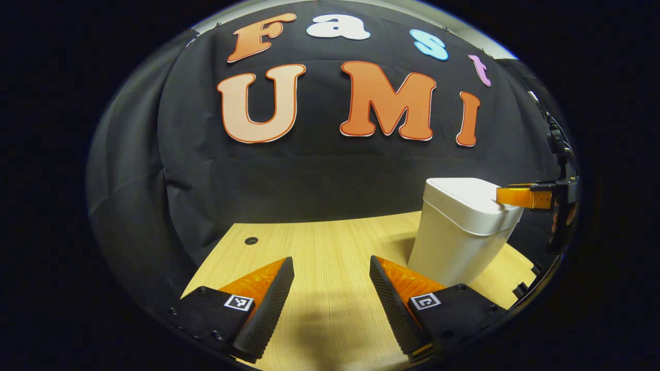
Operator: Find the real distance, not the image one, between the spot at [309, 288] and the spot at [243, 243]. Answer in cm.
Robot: 33
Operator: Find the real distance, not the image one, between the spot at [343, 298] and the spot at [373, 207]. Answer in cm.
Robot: 43
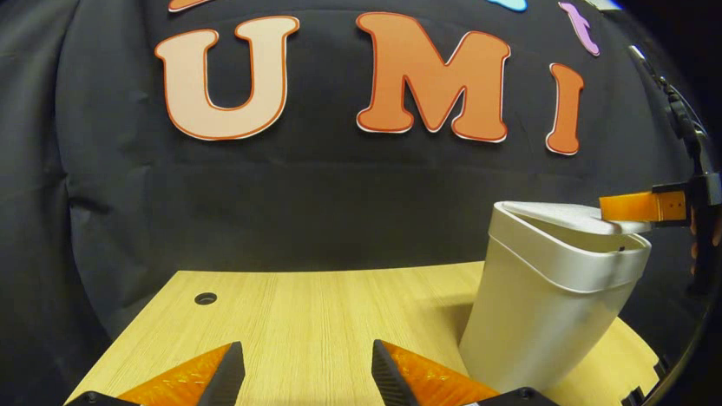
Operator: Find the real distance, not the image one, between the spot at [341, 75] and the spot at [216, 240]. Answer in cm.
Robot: 51
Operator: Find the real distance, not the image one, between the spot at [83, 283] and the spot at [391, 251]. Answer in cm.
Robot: 74
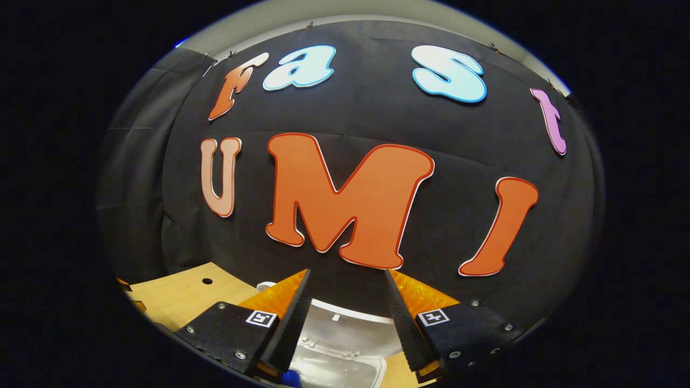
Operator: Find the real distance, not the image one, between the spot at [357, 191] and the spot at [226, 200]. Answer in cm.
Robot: 42
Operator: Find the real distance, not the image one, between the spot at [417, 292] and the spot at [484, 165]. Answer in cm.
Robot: 31
